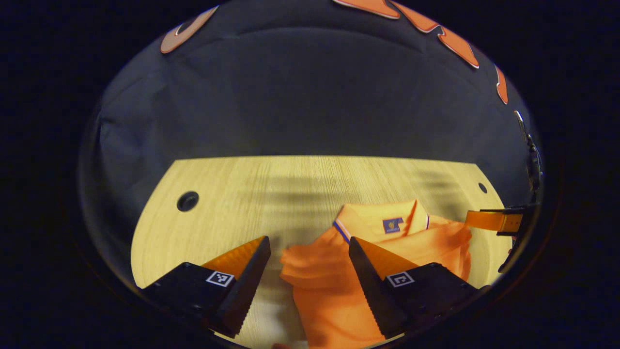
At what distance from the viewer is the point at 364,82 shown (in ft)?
0.707

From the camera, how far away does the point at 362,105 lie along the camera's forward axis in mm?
261

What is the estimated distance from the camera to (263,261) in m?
0.118

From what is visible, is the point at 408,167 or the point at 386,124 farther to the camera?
the point at 408,167

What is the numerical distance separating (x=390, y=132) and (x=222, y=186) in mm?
393

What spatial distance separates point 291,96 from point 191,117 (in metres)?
0.244

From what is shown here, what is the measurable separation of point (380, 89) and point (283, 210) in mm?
305

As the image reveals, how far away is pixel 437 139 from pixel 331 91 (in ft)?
1.030

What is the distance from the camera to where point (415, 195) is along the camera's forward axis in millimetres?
277

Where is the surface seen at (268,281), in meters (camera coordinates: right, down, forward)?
(-0.055, 0.156, 0.158)

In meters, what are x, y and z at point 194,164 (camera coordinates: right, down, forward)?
(-0.315, -0.043, 0.337)

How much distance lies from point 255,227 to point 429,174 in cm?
43.6

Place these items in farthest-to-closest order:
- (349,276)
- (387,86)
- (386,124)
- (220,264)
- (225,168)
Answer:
(225,168) → (386,124) → (387,86) → (349,276) → (220,264)

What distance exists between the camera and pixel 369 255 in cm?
10.6

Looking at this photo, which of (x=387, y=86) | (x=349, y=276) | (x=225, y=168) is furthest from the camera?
(x=225, y=168)

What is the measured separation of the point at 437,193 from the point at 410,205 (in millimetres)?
122

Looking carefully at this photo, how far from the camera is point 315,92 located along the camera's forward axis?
0.818 ft

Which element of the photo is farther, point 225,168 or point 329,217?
point 225,168

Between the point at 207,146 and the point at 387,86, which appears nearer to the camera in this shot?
the point at 387,86

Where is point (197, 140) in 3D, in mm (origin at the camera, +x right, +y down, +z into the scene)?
(-285, -108, 309)

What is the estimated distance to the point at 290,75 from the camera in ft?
0.714

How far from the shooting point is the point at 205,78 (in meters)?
0.195

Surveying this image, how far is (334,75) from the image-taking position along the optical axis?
0.215 metres
